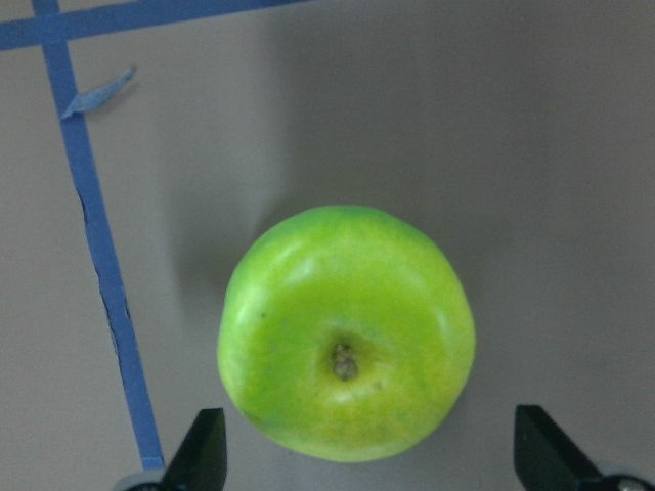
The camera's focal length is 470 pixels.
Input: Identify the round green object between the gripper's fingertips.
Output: A green apple
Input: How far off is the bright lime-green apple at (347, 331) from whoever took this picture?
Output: It's about 147 mm away.
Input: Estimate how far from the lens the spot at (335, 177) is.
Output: The camera is 174 mm from the spot at (335, 177).
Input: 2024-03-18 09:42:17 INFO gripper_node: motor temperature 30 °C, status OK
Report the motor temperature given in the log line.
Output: 30 °C
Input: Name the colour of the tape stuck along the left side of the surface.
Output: The tape is blue.
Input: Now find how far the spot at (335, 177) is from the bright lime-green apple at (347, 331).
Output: About 59 mm.
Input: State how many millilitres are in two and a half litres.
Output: There are 2,500 millilitres in two and a half litres.
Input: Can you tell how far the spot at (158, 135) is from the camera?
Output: That's 172 mm.
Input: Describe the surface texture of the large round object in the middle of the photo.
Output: Its surface looks smooth and slightly shiny, with a small brown dimple.
